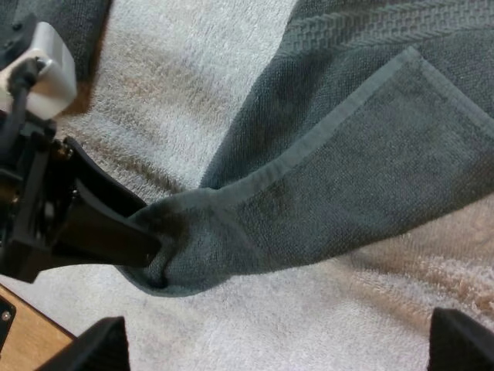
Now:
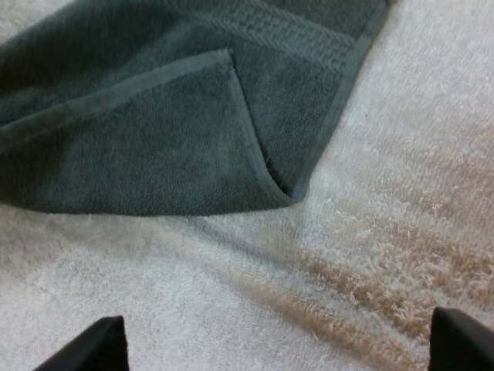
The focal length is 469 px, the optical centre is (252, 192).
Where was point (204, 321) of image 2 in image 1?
[326, 326]
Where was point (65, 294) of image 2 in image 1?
[201, 298]
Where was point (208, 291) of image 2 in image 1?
[328, 298]
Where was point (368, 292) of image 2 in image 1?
[490, 302]
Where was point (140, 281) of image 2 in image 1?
[266, 288]
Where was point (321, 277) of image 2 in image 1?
[441, 287]
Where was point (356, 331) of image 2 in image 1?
hidden
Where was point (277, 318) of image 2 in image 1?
[397, 325]
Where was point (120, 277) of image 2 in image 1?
[248, 284]
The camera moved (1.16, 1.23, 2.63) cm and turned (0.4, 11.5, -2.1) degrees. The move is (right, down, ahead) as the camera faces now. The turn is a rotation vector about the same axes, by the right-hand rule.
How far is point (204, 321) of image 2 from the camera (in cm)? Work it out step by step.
Same point in image 1: (326, 326)
Lens distortion: small
Without the rotation = (326, 326) rotated by (-0.4, -11.5, 2.1) degrees = (226, 329)
Shift in x = 226 - 204 = 22 px
Pixels from centre = 226 - 252 = -26 px
Depth = (focal length * move right - pixels from centre * move ahead) / shift = (469 * 1.16 - (-26) * 2.63) / 22 = (544.04 - (-68.38)) / 22 = 612.42 / 22 = 27.8 cm
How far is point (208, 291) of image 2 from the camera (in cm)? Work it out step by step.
Same point in image 1: (328, 298)
Lens distortion: small
Without the rotation = (328, 298) rotated by (-0.4, -11.5, 2.1) degrees = (229, 301)
Shift in x = 229 - 208 = 21 px
Pixels from centre = 229 - 252 = -23 px
Depth = (focal length * move right - pixels from centre * move ahead) / shift = (469 * 1.16 - (-23) * 2.63) / 21 = (544.04 - (-60.49)) / 21 = 604.53 / 21 = 28.8 cm
